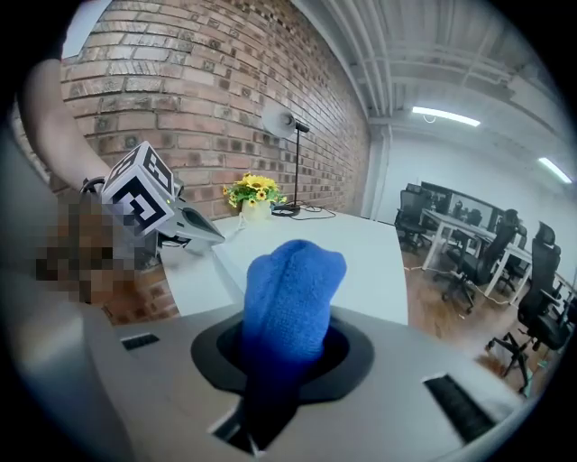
Please report how much more distance separates the camera from the spot at column 358, row 170 than from the blue cloth near column 294, row 280.
a: 210.4 cm
b: 114.5 cm
c: 62.3 cm
d: 386.6 cm
a
Please report how much more distance separates the camera from the spot at column 384, row 273 than from the spot at column 197, row 249.
a: 1.5 cm
b: 2.6 cm
c: 4.5 cm
d: 0.8 cm
c
Please report how much more distance separates the camera from the spot at column 216, row 128 than from the spot at column 210, row 221.
a: 29.7 cm
b: 14.8 cm
b
Please report how much more distance separates the camera from the spot at column 374, row 242 than from the spot at column 206, row 244.
a: 18.9 cm
b: 28.4 cm
a
What is the direct line distance between the blue cloth near column 294, row 280 and the spot at column 197, row 249?
a: 7.1 cm
b: 14.2 cm
c: 20.1 cm
d: 10.0 cm
c
